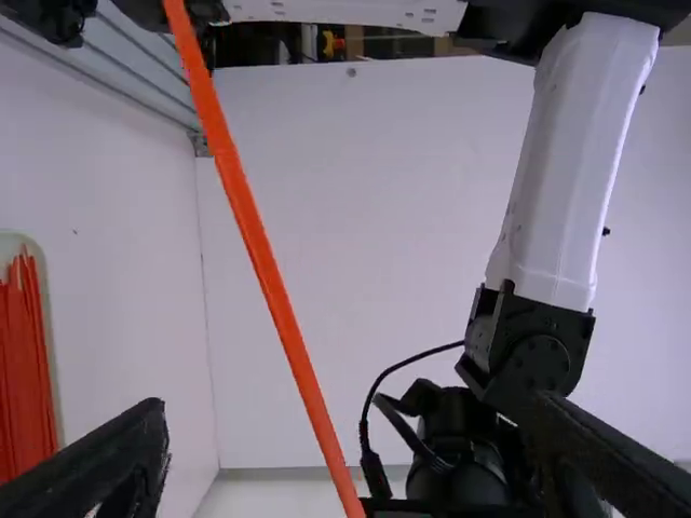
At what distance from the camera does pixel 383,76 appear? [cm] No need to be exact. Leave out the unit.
76
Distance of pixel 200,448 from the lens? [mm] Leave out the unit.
755
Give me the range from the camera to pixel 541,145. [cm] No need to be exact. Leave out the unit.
26
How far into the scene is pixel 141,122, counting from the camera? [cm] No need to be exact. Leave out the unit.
59
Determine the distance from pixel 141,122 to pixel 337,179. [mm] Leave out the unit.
331
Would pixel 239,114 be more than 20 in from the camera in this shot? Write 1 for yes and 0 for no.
1
